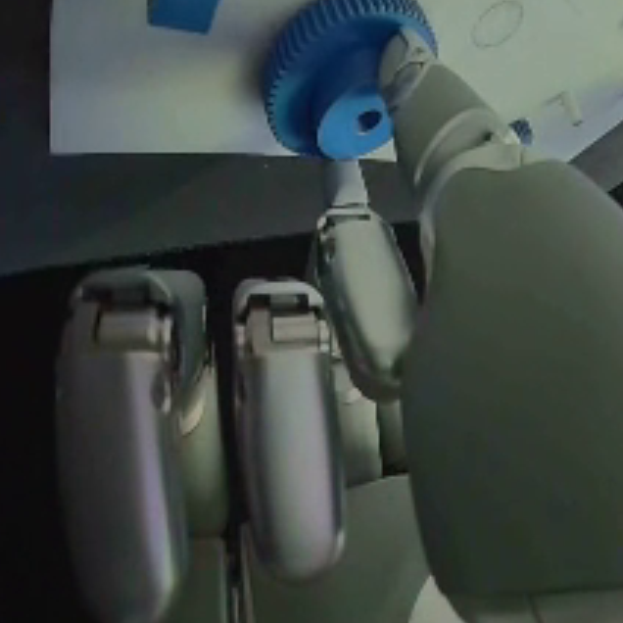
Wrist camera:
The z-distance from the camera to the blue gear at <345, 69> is eleven centimetres.
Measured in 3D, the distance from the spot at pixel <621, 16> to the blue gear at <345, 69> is fifteen centimetres.
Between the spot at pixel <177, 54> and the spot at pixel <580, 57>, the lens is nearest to the spot at pixel <177, 54>.
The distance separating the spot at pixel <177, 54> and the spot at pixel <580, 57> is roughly nineteen centimetres.
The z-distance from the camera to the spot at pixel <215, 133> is fourteen centimetres.
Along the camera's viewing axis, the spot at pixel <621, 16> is thirteen centimetres out.
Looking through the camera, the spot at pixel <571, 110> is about eighteen centimetres away.
